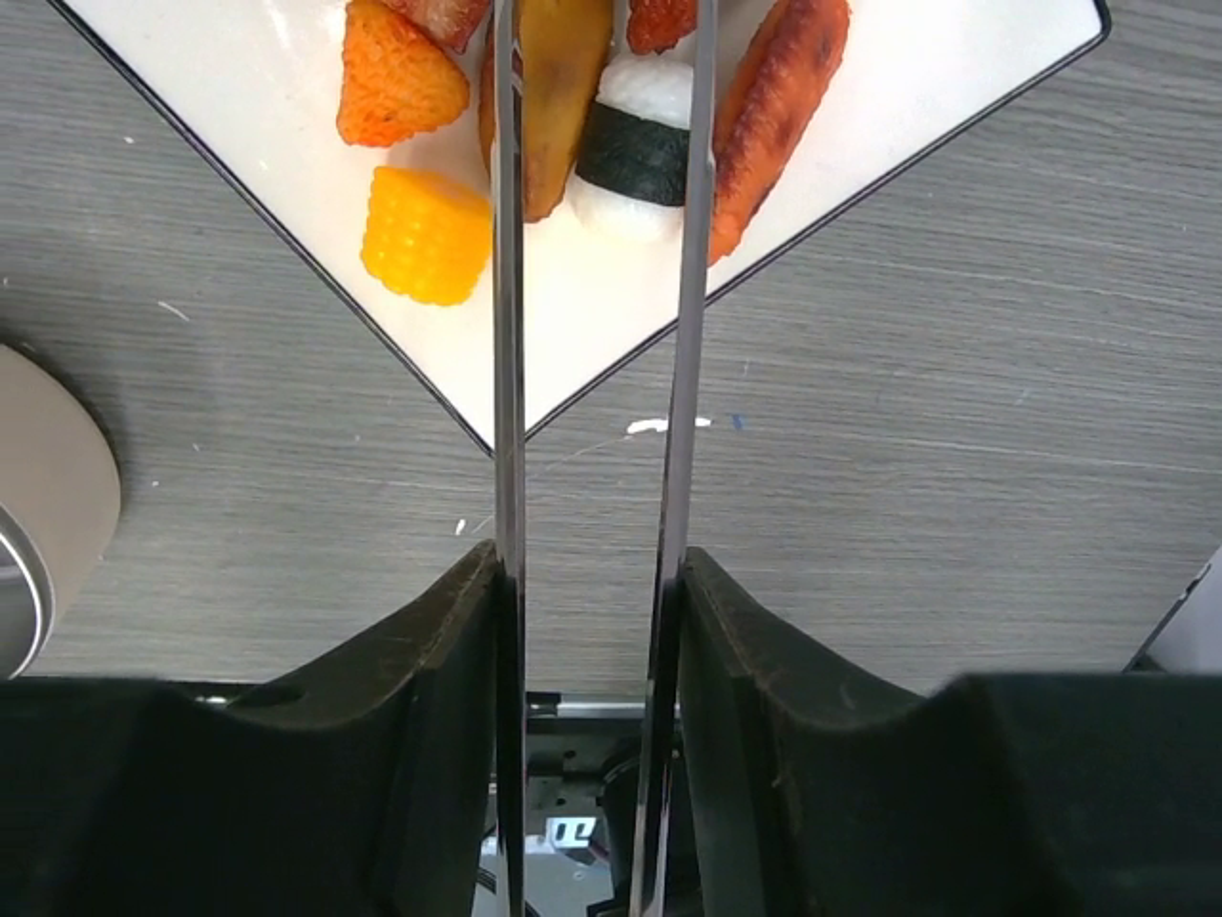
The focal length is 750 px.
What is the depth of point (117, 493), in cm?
26.1
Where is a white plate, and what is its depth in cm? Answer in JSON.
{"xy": [239, 71], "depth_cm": 18.9}
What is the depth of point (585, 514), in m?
0.300
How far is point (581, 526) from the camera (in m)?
0.303
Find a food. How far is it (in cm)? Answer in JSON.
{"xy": [426, 247], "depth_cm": 19.2}
